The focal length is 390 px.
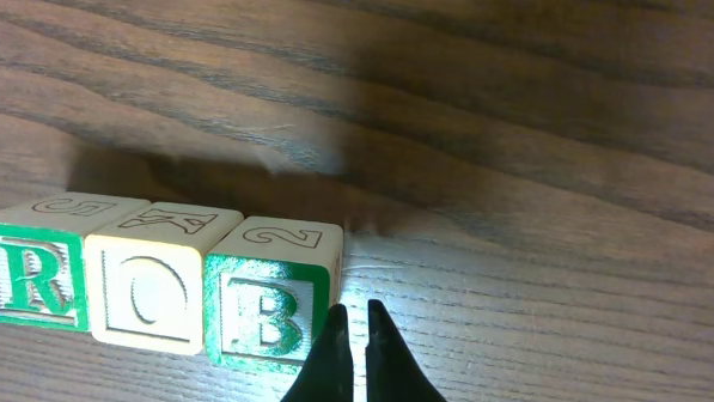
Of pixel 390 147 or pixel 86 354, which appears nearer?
pixel 390 147

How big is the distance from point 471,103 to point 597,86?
1.29 inches

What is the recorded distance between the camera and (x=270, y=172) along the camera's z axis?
0.375 ft

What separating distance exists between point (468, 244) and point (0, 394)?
179 mm

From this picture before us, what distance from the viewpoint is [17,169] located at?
12.0 cm

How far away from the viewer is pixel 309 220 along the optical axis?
0.117 m

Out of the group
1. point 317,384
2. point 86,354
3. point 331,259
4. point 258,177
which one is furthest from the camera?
point 86,354

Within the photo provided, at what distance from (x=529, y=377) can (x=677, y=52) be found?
0.102 metres

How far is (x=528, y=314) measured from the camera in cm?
12.0

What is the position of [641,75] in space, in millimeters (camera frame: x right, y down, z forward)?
(74, -33, 102)

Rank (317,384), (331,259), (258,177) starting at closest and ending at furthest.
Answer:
(317,384)
(331,259)
(258,177)

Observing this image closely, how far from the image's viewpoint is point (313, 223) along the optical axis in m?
0.115

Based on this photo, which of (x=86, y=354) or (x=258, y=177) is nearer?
(x=258, y=177)

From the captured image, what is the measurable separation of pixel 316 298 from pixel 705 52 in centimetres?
11.5

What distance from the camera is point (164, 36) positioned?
0.107 metres

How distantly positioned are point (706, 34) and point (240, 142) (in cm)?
12.5

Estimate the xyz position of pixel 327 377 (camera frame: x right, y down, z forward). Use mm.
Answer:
(-5, 29, 65)

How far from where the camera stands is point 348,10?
0.335 feet

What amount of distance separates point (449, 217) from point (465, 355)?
0.153 feet

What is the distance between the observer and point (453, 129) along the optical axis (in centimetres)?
10.8

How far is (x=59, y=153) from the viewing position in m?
0.117

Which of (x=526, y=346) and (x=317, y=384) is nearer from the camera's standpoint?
(x=317, y=384)

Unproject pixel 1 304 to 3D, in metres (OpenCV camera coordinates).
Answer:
(-0.091, 0.027, 0.097)
